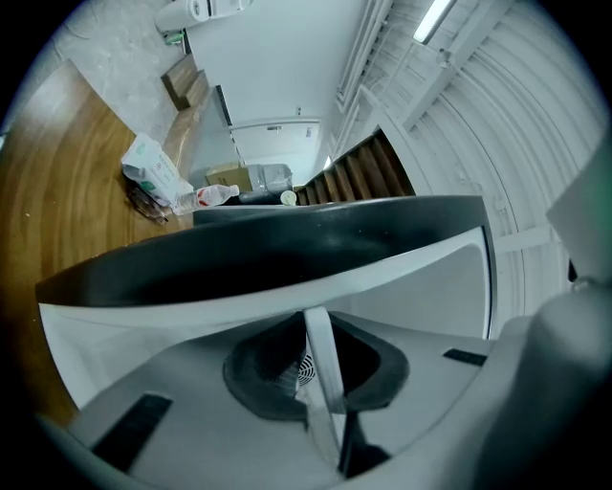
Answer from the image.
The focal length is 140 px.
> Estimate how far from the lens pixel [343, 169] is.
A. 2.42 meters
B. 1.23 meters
A
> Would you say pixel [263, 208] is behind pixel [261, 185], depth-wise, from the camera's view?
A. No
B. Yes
A
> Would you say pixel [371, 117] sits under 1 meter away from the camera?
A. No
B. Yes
A
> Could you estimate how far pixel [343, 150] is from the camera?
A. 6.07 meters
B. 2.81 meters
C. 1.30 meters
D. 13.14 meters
B
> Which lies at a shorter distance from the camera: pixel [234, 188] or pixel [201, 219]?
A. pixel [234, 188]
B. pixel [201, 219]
A
